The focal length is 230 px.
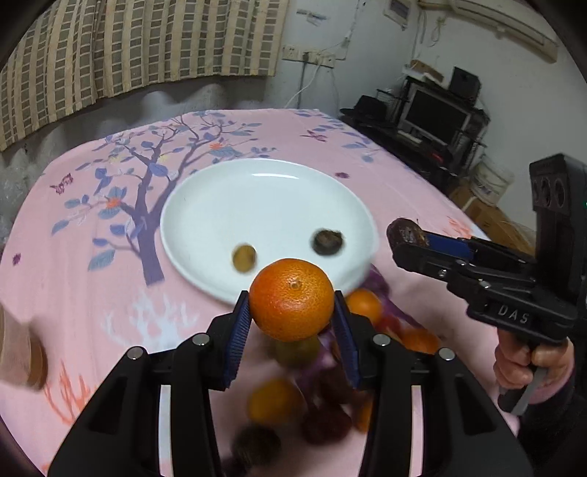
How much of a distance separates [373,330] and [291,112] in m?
0.719

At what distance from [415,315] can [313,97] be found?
1.256 metres

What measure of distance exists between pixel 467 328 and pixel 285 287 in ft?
0.898

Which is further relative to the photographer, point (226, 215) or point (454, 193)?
point (454, 193)

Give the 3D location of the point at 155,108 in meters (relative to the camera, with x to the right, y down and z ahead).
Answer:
(-0.601, -0.589, 0.740)

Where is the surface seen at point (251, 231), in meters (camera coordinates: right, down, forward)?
(-0.047, -0.012, 0.269)

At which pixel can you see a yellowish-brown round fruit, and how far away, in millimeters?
(244, 257), 212 millimeters

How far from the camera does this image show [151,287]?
196mm

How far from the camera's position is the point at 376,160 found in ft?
1.531

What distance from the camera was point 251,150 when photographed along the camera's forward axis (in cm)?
42.2

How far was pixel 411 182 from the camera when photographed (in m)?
0.433

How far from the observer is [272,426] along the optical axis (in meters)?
0.122

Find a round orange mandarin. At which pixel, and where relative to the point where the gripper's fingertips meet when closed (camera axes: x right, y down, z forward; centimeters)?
(292, 299), offset (0.1, -0.9, -3.3)

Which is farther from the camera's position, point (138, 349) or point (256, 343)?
point (256, 343)

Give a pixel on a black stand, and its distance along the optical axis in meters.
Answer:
[441,155], 0.895 meters

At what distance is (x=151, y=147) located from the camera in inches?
15.06

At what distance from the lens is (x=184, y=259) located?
204 millimetres

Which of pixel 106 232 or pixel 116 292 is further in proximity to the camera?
pixel 106 232

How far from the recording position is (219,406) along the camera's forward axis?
138mm

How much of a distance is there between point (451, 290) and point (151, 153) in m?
0.499

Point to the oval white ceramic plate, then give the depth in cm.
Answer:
(206, 206), 28.1 cm

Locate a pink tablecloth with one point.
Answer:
(92,286)
